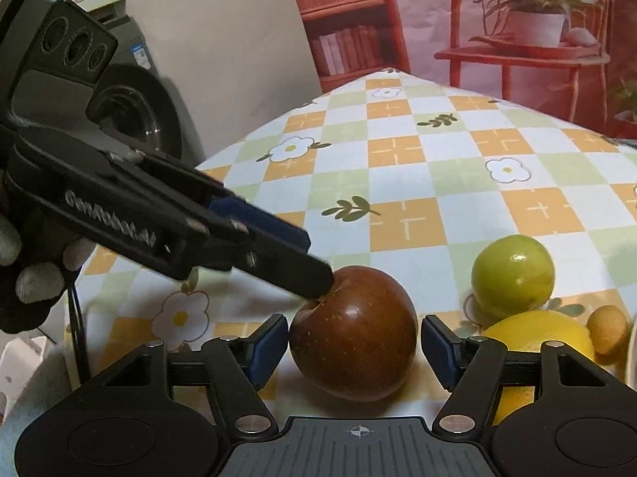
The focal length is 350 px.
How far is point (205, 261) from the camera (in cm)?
10.5
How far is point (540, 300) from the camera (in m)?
0.159
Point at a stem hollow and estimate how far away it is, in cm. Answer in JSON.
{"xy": [317, 307], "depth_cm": 12.9}
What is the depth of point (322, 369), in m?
0.122
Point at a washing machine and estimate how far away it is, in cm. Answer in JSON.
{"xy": [139, 112], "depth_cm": 93.7}
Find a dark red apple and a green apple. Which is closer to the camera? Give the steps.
Dark red apple: pixel (355, 334), depth ≈ 12.0 cm
Green apple: pixel (512, 276), depth ≈ 16.0 cm
Depths: 12.0 < 16.0
Closer: dark red apple
